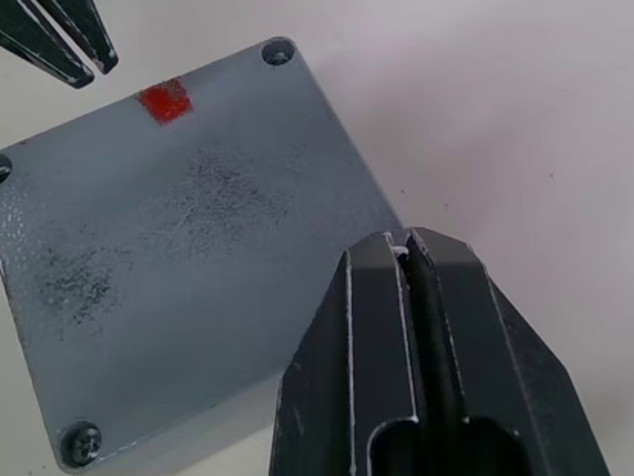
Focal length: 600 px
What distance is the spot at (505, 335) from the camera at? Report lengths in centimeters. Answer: Approx. 6.7 cm.
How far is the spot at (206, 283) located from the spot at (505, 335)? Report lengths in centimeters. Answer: Approx. 6.6 cm.
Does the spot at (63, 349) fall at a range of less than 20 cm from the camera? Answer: Yes.
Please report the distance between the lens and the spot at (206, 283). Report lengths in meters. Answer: Approx. 0.118 m.
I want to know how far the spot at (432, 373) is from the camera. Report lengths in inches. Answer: Approx. 2.6 in.
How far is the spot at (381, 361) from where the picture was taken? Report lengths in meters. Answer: Approx. 0.064 m.
